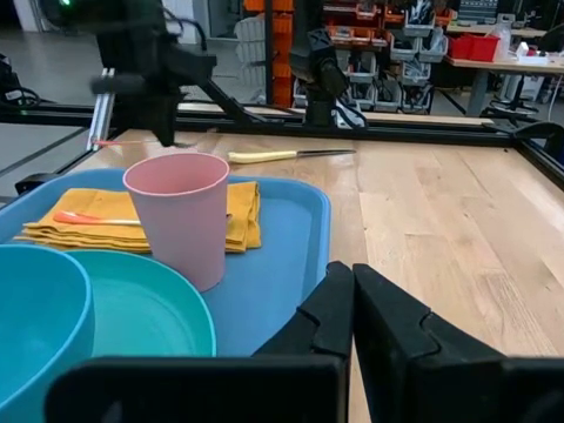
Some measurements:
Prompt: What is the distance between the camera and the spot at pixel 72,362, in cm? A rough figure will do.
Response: about 21 centimeters

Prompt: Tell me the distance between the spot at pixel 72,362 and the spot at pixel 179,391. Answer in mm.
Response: about 211 millimeters

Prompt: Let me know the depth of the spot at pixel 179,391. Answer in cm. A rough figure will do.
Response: about 4 centimeters

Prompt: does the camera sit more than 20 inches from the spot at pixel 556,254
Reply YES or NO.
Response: NO

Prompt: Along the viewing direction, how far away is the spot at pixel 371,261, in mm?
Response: about 399 millimeters

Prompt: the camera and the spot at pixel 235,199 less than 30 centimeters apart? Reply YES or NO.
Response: NO

